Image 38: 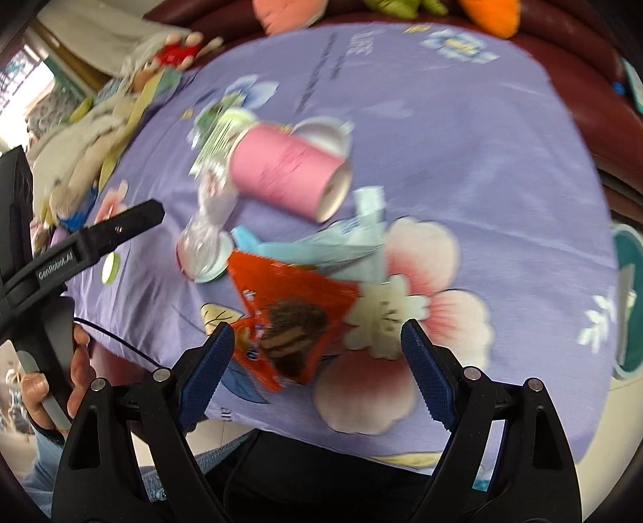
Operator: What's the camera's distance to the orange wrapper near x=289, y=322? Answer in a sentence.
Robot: Measured from the camera, the orange wrapper near x=289, y=322 is 158 mm away.
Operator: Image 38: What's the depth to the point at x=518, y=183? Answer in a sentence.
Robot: The range from the camera to the point at x=518, y=183 is 163 mm.
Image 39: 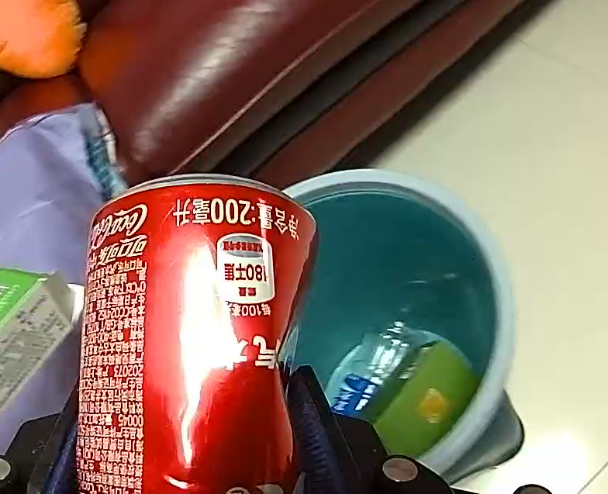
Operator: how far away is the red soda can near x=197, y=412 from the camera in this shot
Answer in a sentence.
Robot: The scene depth at the red soda can near x=197, y=412 is 80 mm.
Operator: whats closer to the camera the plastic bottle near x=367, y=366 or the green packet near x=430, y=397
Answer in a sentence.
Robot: When the plastic bottle near x=367, y=366 and the green packet near x=430, y=397 are compared by distance to the camera, the closer is the green packet.
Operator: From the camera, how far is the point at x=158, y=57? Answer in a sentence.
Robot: The depth of the point at x=158, y=57 is 607 mm.
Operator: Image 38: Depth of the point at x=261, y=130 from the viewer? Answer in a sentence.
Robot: The point at x=261, y=130 lies at roughly 174 mm from the camera.
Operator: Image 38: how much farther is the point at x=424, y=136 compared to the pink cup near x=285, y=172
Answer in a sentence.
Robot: Depth-wise, the point at x=424, y=136 exceeds the pink cup near x=285, y=172 by 40 mm.
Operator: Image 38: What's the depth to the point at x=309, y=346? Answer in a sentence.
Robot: The point at x=309, y=346 is at a depth of 162 mm.
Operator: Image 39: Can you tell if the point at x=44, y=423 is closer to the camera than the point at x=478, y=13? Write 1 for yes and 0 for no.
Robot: 1
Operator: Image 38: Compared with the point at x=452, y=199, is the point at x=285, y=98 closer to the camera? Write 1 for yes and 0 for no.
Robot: 0
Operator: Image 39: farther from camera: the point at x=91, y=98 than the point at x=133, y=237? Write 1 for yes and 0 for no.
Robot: 1
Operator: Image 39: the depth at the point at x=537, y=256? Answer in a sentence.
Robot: Looking through the camera, the point at x=537, y=256 is about 702 mm away.
